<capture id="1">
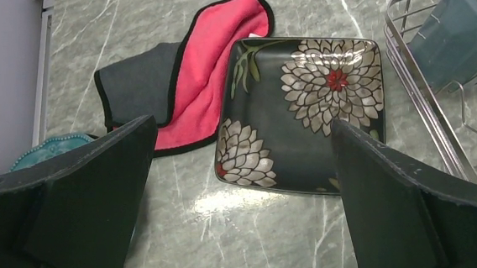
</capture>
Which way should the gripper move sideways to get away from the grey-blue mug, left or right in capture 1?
Left
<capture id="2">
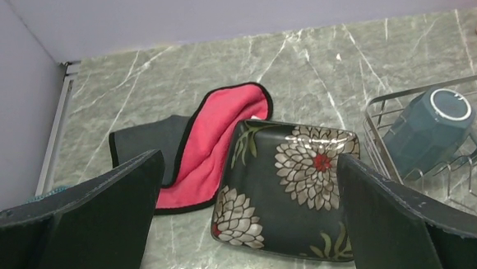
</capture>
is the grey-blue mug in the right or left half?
Right
